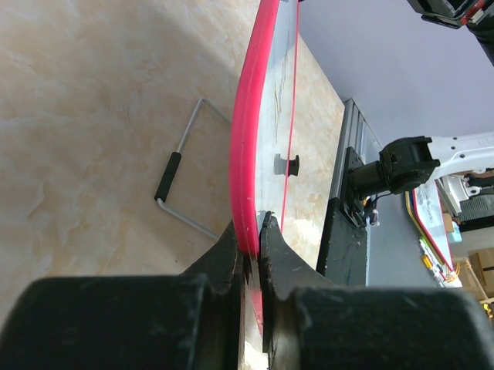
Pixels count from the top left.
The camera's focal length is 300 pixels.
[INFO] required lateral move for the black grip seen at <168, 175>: Left
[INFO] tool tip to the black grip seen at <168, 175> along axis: 10.1 cm
